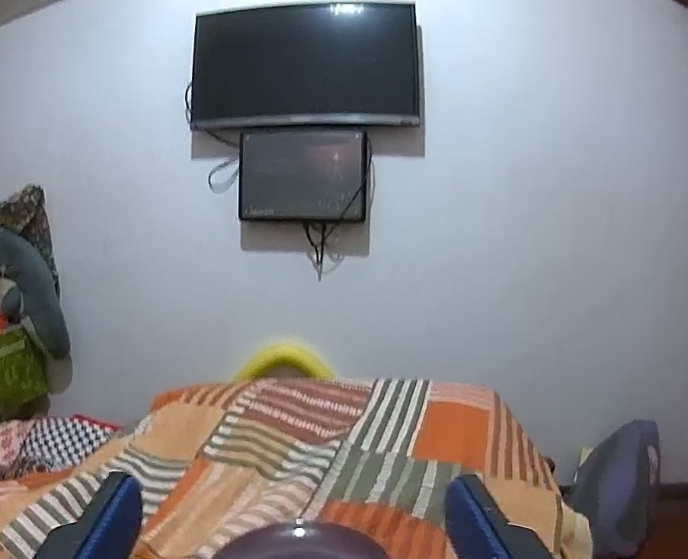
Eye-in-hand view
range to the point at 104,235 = 1.6 meters.
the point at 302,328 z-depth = 1.5 meters.
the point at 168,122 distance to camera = 1.5 meters.
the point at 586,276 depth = 1.5 meters.
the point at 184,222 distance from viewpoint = 1.6 meters.
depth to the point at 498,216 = 1.5 meters.
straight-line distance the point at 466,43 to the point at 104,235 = 1.5 meters.
